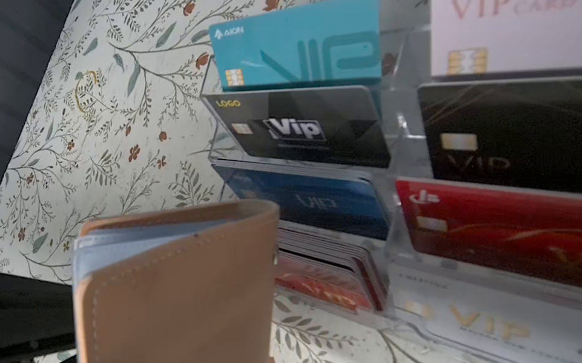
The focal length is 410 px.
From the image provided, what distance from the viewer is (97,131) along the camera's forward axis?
43.8cm

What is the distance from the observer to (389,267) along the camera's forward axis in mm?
200

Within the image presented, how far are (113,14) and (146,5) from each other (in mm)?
70

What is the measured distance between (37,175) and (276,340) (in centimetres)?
39.9

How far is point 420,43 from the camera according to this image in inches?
7.11

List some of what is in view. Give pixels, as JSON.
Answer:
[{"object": "card holder", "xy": [172, 328]}]

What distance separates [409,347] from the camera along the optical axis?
0.758 ft

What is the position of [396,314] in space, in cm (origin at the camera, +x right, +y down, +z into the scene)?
(4.8, 6.1, 21.5)

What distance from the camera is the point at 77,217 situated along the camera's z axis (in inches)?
15.81

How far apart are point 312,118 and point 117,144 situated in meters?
0.280

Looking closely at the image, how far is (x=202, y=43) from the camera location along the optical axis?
0.397 metres

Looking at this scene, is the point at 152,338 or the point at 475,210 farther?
the point at 475,210

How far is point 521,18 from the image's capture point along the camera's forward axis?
0.527 feet

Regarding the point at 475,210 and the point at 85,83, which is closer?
the point at 475,210

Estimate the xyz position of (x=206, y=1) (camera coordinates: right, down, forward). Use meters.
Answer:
(-0.086, -0.166, 0.417)

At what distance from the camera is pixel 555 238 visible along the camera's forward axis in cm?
17.6

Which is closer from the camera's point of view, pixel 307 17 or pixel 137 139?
pixel 307 17

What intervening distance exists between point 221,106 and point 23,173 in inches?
16.68
